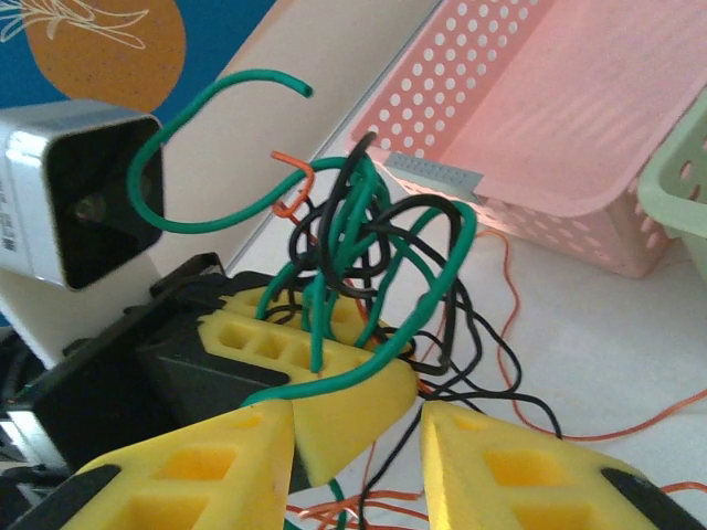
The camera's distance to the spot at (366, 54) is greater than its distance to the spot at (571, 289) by 364 mm.
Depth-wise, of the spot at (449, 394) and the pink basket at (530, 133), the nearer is the spot at (449, 394).
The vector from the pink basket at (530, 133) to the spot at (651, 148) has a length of 163 mm.
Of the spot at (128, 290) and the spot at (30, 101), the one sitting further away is the spot at (30, 101).
